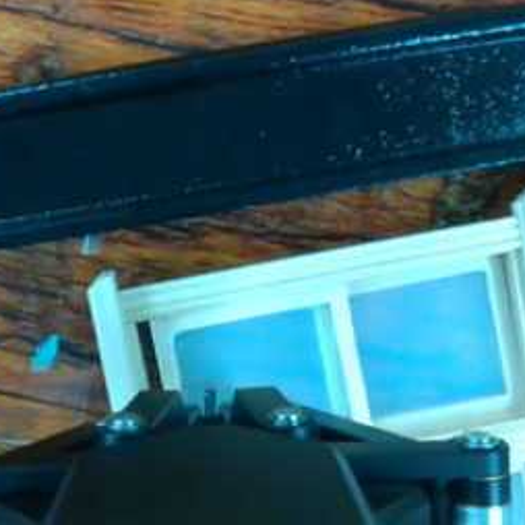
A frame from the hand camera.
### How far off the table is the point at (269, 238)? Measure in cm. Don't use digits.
zero centimetres

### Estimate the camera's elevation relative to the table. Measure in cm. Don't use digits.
twenty-eight centimetres

